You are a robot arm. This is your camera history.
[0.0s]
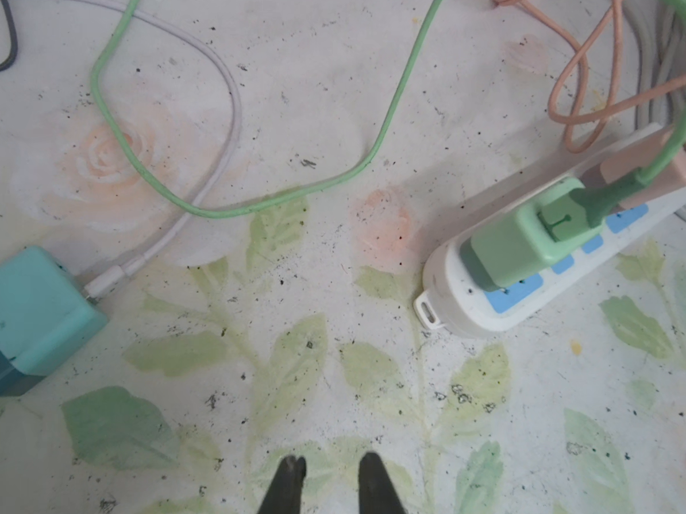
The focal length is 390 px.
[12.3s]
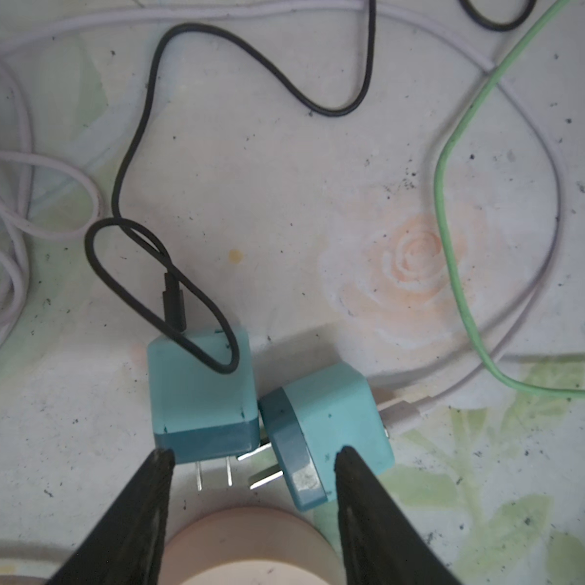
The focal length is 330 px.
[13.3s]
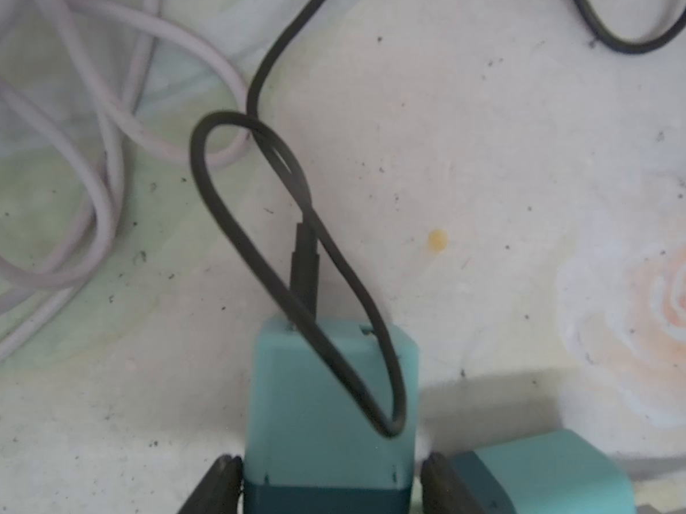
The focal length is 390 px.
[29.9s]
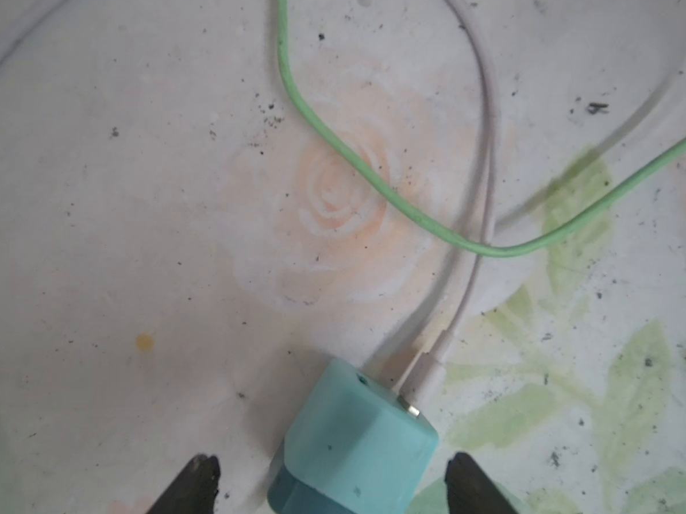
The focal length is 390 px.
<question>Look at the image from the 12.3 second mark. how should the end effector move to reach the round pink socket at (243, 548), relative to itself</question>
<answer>3 millimetres to the left, 63 millimetres down and 13 millimetres forward, gripper frame.</answer>
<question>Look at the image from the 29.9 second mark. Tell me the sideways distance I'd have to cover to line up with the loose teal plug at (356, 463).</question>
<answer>8 millimetres to the right.</answer>
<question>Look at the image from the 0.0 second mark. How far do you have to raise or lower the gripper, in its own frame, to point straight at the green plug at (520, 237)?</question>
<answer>22 millimetres up.</answer>
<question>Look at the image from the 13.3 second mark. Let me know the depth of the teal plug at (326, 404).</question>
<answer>That's 89 millimetres.</answer>
